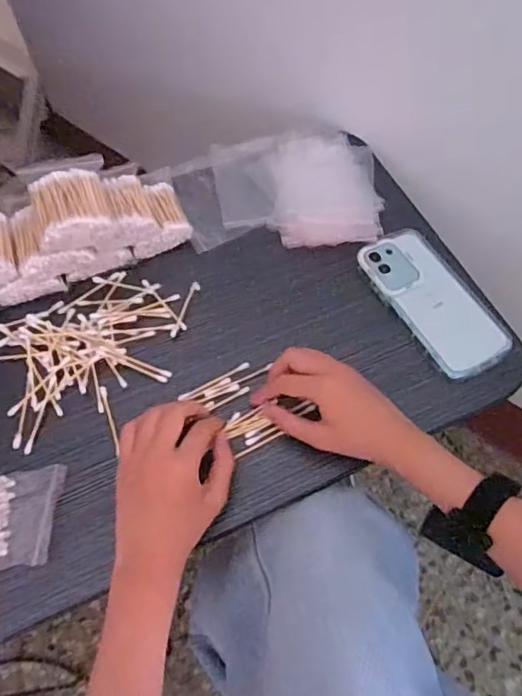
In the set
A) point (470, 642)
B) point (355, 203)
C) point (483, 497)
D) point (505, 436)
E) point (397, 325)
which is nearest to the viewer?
point (483, 497)

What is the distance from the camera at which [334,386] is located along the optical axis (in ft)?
1.417

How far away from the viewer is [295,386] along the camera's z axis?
1.469 ft

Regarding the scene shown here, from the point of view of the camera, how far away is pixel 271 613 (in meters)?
0.447

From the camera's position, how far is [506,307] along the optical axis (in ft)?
2.387

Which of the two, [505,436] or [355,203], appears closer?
[355,203]

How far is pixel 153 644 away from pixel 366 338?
0.998 feet

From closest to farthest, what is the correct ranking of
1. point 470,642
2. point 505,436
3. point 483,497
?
point 483,497, point 470,642, point 505,436

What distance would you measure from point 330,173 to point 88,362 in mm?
329

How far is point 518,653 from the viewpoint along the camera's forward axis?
78.8 centimetres

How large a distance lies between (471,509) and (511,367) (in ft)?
0.513

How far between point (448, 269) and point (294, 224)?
0.168 meters

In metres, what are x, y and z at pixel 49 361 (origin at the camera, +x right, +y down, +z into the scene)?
(-0.192, 0.011, 0.504)

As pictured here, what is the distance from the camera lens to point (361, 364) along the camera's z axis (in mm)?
508

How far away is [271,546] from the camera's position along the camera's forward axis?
460mm

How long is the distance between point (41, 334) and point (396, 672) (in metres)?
0.409

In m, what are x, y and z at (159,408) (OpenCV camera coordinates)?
(-0.079, 0.047, 0.433)

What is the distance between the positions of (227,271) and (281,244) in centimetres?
6.5

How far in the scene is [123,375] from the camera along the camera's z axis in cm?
49.8

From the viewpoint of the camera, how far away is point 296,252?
0.551 m

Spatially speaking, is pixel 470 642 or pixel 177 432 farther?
pixel 470 642

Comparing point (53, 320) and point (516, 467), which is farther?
point (516, 467)

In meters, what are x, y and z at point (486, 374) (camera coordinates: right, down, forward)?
(0.208, 0.023, 0.480)
